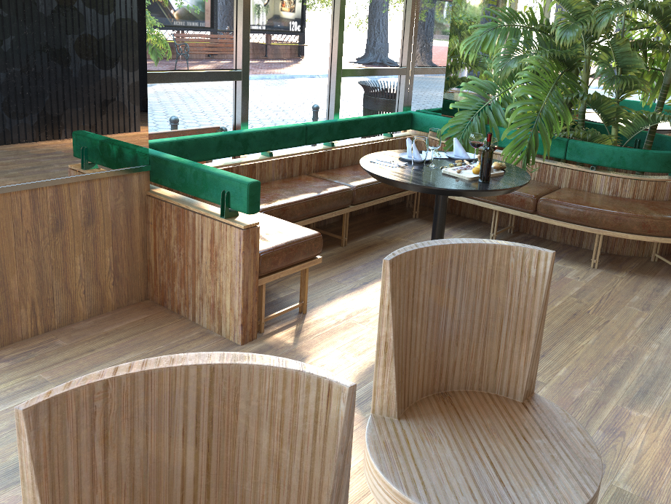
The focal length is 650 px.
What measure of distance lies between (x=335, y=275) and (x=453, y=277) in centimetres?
267

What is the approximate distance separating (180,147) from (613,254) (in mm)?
3315

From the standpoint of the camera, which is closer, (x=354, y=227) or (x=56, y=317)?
(x=56, y=317)

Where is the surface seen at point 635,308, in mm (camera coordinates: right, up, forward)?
(1901, -364, 3976)

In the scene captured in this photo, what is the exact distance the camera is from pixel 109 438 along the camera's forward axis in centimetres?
101

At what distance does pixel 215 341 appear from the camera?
341cm

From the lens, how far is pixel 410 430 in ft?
5.10

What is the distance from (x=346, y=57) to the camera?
519 centimetres

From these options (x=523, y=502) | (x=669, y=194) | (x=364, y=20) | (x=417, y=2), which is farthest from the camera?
(x=417, y=2)

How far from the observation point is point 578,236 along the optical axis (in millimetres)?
5016

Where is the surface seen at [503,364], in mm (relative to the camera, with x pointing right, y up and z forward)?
(439, -294, 1684)

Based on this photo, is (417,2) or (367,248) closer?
(367,248)

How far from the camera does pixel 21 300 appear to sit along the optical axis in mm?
3291

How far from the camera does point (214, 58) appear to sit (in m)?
4.24

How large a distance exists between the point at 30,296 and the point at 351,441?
2739mm

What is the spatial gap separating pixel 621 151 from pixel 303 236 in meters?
2.66

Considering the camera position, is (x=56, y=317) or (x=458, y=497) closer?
(x=458, y=497)

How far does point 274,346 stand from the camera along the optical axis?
3.38 meters

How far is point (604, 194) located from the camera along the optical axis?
15.7 feet

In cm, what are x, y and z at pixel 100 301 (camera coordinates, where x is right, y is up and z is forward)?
(-124, -26, 362)

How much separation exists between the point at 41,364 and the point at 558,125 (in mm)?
3845

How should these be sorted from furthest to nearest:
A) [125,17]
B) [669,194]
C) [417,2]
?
[417,2] > [669,194] > [125,17]

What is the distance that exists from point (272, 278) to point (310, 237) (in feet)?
1.06
